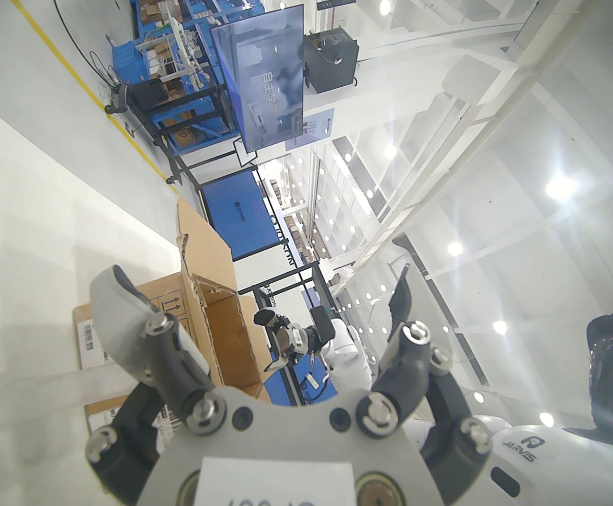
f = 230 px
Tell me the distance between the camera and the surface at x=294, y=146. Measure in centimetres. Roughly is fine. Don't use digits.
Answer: three hundred seventy-one centimetres
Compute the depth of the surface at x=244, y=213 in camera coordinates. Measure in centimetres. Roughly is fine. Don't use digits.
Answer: three hundred seventy-six centimetres
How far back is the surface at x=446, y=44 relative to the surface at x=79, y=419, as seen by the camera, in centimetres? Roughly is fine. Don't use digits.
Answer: three hundred seven centimetres
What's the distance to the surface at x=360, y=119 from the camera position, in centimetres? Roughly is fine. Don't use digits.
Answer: three hundred sixty-nine centimetres
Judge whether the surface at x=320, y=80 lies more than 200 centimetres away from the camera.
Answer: yes
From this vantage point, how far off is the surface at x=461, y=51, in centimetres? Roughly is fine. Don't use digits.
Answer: three hundred twenty-seven centimetres
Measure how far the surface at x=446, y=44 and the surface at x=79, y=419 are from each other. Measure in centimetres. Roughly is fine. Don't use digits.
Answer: five hundred forty centimetres
